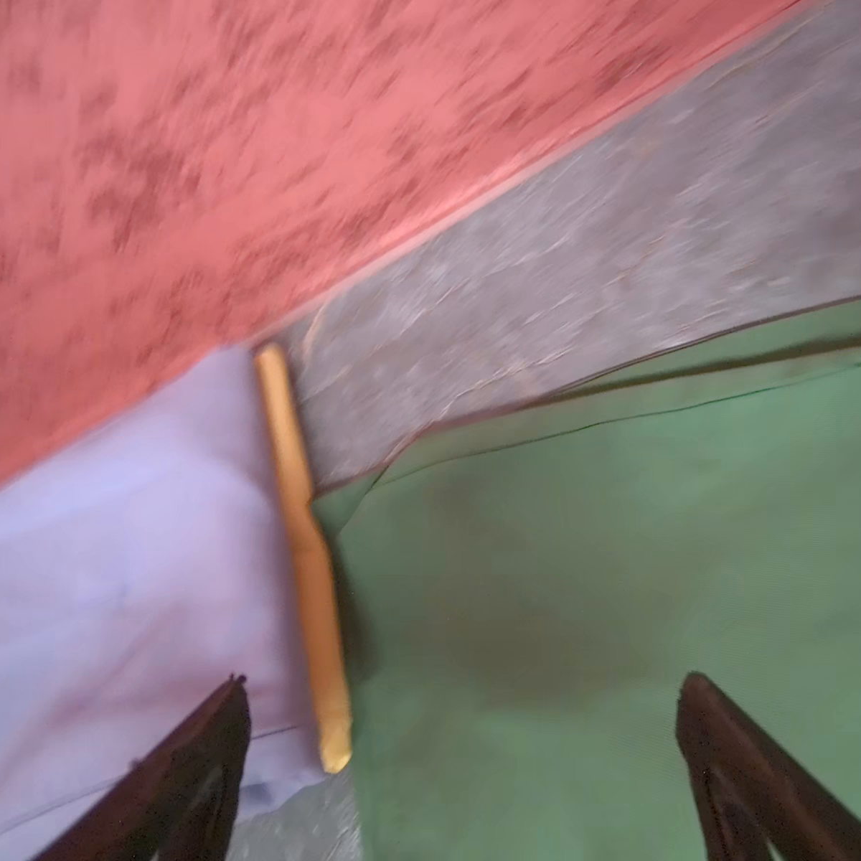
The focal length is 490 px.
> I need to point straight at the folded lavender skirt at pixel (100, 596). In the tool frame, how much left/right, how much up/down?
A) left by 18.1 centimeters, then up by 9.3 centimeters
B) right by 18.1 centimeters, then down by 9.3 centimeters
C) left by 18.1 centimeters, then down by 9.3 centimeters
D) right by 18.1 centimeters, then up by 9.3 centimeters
C
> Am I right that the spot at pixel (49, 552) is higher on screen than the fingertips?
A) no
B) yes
B
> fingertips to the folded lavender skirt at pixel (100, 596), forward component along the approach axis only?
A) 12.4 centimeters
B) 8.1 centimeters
A
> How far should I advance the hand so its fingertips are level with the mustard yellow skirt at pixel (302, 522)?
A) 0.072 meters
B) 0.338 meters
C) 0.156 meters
C
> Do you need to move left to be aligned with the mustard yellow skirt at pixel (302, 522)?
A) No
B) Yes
B
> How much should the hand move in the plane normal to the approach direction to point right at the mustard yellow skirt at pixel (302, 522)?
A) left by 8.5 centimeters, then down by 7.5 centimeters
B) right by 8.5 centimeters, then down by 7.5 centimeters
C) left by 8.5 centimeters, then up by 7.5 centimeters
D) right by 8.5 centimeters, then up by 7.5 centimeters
A
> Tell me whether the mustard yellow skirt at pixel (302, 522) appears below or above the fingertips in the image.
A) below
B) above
B
